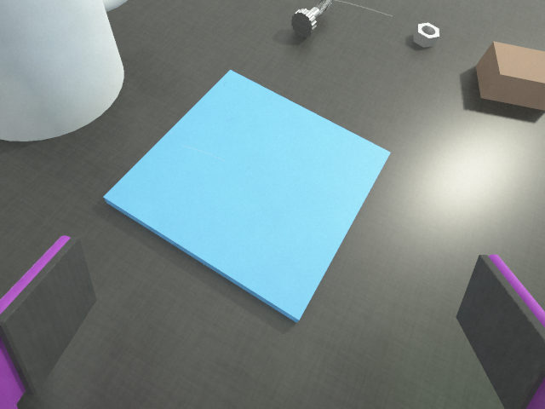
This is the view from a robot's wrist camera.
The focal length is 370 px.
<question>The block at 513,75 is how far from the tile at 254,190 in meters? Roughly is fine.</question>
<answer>0.15</answer>
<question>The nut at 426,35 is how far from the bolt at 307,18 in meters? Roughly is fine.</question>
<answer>0.07</answer>
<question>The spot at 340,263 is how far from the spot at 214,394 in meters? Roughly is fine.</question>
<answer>0.07</answer>
